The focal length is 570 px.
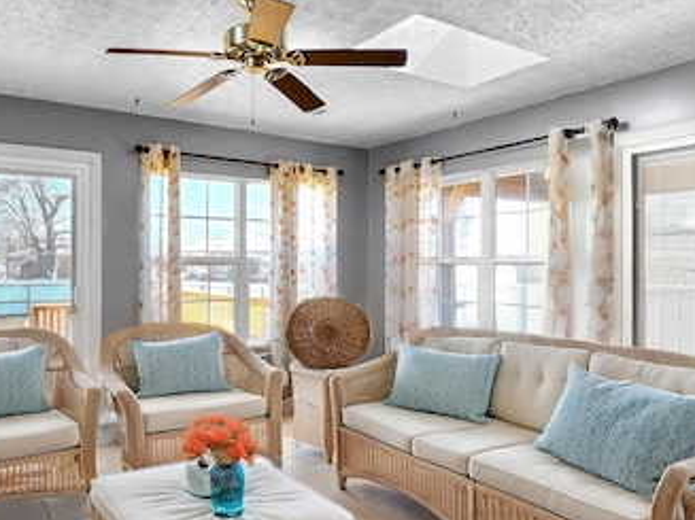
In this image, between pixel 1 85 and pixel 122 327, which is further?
pixel 122 327

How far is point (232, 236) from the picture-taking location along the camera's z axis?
4.91 m

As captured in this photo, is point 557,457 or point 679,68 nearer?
point 557,457

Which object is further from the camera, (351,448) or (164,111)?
(164,111)

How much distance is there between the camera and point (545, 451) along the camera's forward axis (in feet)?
8.97

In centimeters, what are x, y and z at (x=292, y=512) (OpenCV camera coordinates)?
(-21, 89, 201)

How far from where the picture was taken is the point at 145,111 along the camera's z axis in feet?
13.6

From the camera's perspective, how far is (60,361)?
333cm

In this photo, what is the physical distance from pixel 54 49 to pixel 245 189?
2.25m

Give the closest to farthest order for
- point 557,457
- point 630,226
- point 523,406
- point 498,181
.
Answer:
1. point 557,457
2. point 523,406
3. point 630,226
4. point 498,181

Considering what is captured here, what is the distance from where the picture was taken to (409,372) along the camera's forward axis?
135 inches

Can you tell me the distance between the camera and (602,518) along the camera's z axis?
2229 millimetres

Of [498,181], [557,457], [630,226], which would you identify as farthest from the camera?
[498,181]

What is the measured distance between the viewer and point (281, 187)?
16.3ft

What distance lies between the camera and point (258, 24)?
83.7 inches

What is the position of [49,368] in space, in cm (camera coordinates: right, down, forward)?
(-187, 68, 329)

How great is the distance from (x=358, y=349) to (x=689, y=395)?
2.19 m

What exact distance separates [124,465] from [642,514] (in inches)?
100

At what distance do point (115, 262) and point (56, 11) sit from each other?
6.84 ft

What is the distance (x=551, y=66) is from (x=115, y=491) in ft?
10.8

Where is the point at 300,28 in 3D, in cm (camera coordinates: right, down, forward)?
(-24, -112, 275)

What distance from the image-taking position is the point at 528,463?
2.59 m

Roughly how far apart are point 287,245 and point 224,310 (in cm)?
80
